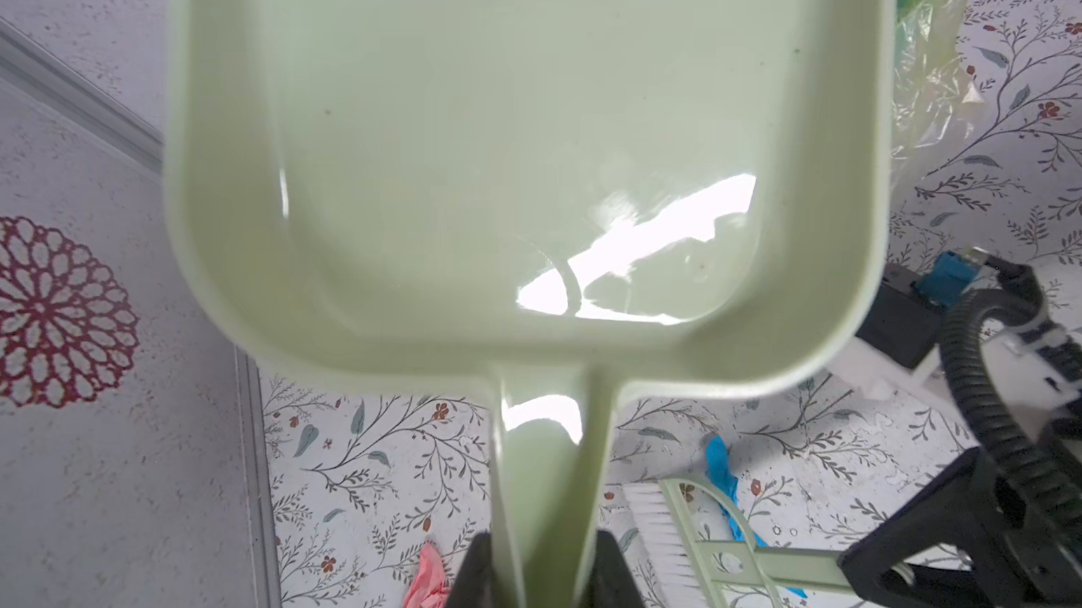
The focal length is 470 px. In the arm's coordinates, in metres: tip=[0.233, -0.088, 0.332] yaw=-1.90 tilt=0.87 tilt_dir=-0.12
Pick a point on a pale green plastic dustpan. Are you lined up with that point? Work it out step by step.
Pale green plastic dustpan: pixel (528, 91)
Spot straight below the gripper: (537, 563)
Offset right in the picture ≈ 0.007 m
Offset up in the picture ≈ 0.083 m
Picture right, in the arm's axes = (cos(yaw), sin(yaw)) = (cos(-1.90), sin(-1.90)) = (-0.323, -0.946)
Picture up, in the arm's axes = (-sin(yaw), cos(yaw)) = (0.946, -0.323)
Move = offset right × picture right + offset up × picture up = 0.007 × (-0.323, -0.946) + 0.083 × (0.946, -0.323) = (0.076, -0.033) m
Target = tip + move = (0.233, -0.088) + (0.076, -0.033) = (0.309, -0.121) m
Distance to move = √(0.076² + (-0.033)²) = 0.083 m
Lined up (within 0.02 m)? 0.083 ≥ 0.02, so no
